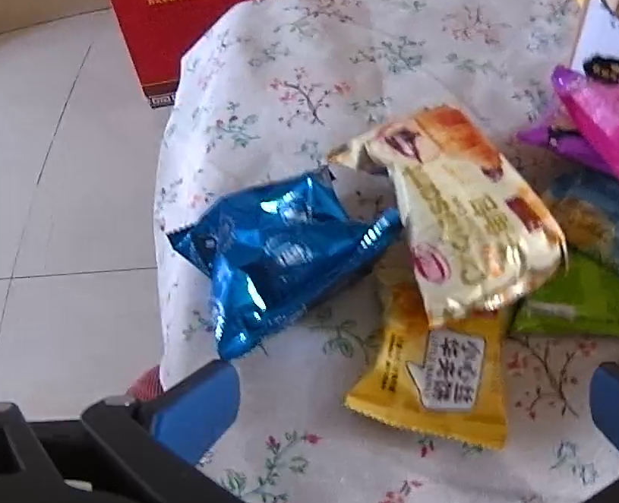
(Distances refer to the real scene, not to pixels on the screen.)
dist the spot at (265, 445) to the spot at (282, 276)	7 centimeters
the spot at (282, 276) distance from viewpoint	23 centimeters
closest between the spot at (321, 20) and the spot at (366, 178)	the spot at (366, 178)
